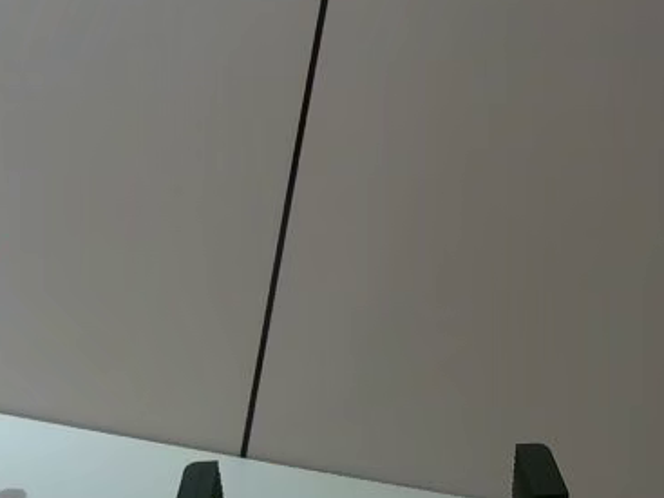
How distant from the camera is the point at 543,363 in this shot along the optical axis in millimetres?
480

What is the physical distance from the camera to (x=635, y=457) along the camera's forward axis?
49.9 cm

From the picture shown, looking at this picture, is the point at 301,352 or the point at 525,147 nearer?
the point at 525,147

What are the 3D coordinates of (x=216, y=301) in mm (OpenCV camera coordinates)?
(-77, 35, 478)

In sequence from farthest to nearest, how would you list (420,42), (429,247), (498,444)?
(498,444), (429,247), (420,42)

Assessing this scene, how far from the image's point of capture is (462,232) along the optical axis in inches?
17.87

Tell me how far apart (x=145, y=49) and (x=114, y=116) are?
0.149 feet

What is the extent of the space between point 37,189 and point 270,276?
0.158m

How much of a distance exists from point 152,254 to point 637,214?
311 mm

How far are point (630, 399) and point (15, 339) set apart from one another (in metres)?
0.425

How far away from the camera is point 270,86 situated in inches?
16.97

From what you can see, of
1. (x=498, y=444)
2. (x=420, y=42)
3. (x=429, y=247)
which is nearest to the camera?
(x=420, y=42)

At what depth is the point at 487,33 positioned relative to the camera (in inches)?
16.31

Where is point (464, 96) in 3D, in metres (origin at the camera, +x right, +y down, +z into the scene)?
(0.079, -0.091, 0.427)

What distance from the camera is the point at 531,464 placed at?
0.149 meters

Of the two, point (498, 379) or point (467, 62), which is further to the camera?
point (498, 379)

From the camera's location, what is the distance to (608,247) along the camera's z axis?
451mm

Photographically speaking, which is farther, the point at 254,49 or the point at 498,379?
the point at 498,379

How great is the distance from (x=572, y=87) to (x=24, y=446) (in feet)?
1.332

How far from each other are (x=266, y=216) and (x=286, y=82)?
8.5cm

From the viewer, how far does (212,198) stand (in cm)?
45.5

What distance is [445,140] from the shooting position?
43.6cm

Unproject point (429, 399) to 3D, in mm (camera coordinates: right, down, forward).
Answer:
(68, 105, 492)
